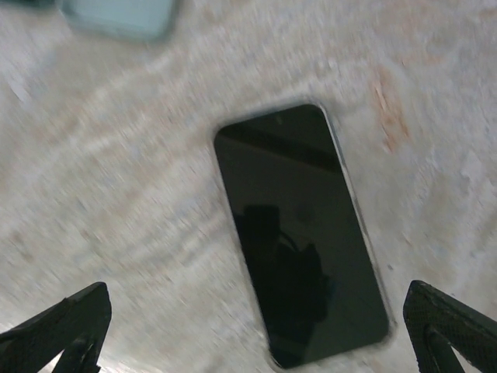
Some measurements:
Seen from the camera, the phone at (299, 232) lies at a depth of 0.17 m.
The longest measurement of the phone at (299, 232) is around 0.14 m.
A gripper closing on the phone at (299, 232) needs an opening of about 0.07 m.
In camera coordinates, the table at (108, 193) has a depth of 0.19 m.
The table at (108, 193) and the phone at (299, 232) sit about 0.12 m from each other.
